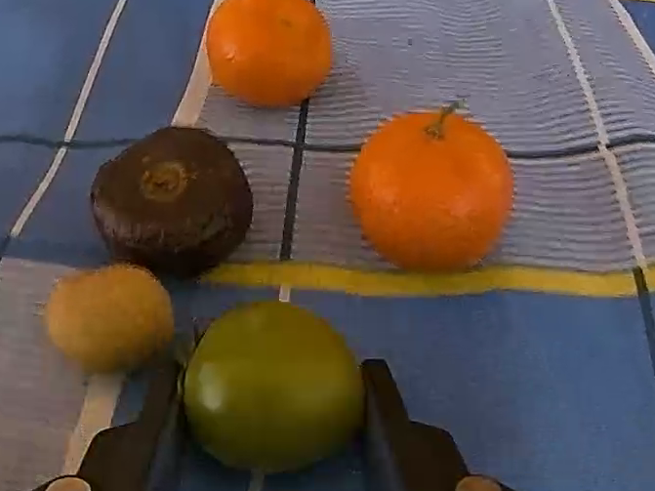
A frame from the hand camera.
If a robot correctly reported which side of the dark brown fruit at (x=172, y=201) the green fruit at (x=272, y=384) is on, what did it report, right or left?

Right.

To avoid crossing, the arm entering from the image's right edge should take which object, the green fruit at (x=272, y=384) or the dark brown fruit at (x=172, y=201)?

The green fruit.

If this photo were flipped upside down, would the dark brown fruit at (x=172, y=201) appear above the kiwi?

No.

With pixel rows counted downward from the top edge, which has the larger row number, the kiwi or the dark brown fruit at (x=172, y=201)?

The kiwi.

